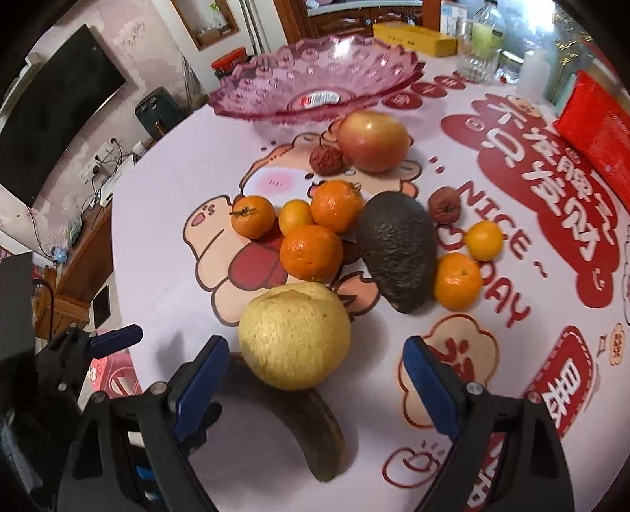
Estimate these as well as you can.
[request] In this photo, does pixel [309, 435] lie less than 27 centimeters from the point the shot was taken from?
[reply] yes
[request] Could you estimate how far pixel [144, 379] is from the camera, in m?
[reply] about 0.192 meters
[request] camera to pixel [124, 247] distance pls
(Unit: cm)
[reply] about 26.6 centimeters
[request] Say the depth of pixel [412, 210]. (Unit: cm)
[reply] about 14.1 centimeters
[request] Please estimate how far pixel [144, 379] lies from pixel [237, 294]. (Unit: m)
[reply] about 0.152 meters
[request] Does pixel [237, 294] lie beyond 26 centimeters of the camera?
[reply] no
